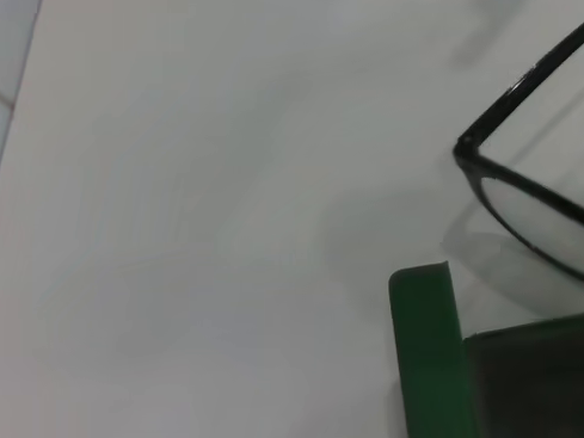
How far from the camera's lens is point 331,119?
0.316 m

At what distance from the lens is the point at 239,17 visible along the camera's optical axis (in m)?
0.362

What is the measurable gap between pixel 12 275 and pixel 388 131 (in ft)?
0.697

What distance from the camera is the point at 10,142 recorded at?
41.0cm

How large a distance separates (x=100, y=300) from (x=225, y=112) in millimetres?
108

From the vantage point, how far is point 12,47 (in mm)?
417

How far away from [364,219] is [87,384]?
5.90 inches

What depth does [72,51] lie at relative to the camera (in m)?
0.413

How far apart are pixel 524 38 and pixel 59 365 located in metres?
0.251

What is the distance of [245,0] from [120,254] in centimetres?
14.1

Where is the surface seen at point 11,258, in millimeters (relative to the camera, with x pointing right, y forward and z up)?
(-149, 383, -21)

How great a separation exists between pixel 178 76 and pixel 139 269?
10.0cm

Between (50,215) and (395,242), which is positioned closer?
(395,242)

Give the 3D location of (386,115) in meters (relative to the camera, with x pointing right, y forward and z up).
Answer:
(0.039, 0.304, 0.043)

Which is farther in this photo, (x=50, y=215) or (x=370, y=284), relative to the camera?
(x=50, y=215)

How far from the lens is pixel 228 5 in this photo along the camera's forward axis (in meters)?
0.370

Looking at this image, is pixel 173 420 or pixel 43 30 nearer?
pixel 173 420

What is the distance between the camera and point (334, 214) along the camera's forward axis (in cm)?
29.9

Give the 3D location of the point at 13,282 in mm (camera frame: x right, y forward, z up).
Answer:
(-146, 376, -33)

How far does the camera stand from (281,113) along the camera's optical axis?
1.079 ft

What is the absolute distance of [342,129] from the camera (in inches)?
12.27
